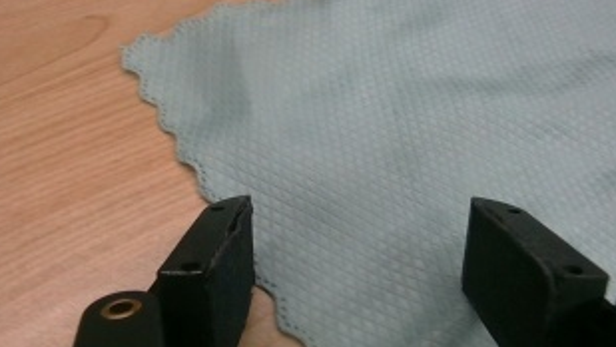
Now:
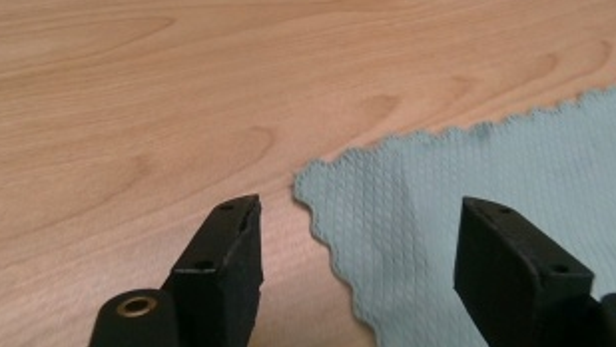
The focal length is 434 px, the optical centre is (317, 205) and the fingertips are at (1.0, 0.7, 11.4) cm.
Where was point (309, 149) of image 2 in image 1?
[144, 29]
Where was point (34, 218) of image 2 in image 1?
out of view
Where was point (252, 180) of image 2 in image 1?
[82, 60]
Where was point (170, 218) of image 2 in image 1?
out of view
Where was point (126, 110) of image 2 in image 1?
out of view
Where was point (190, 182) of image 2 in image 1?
[17, 67]
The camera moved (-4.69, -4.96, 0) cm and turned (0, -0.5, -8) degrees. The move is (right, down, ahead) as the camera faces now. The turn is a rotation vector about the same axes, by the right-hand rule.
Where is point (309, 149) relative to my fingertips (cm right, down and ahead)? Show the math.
Match in image 1: (144, 29)
Lens distortion: small
Without the rotation = (144, 29) rotated by (0, 0.5, 8) degrees = (174, 8)
Disparity in y = 8 - 149 = -141 px
Pixels from centre = 8 - 205 = -197 px
Depth = (focal length * move down - pixels from centre * move ahead) / disparity = (434 * (-4.96) - (-197) * 0) / (-141) = (-2152.64 - 0) / (-141) = -2152.64 / (-141) = 15.3 cm
Right of the camera = (x - centre x) * depth / focal length = (309 - 317) * 15.3 / 434 = -0.3 cm
Down from the camera = (y - centre y) * depth / focal length = (149 - 205) * 15.3 / 434 = -2.0 cm
From the fingertips = (right, down, depth) - fingertips = (-0.3, -2.0, 15.3) - (1.0, 0.7, 11.4) = (-1.3, -2.7, 3.9) cm
Between the fingers? no
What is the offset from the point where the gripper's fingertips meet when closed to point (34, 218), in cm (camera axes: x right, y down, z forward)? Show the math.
Match in image 1: out of view, so can't triangulate
Estimated depth ~ 12.5 cm
Right of the camera = (x - centre x) * depth / focal length = (34 - 317) * 12.5 / 434 = -8.2 cm
Down from the camera = (y - centre y) * depth / focal length = (218 - 205) * 12.5 / 434 = 0.4 cm
From the fingertips = (right, down, depth) - fingertips = (-8.2, 0.4, 12.5) - (1.0, 0.7, 11.4) = (-9.2, -0.3, 1.1) cm
Between the fingers? no
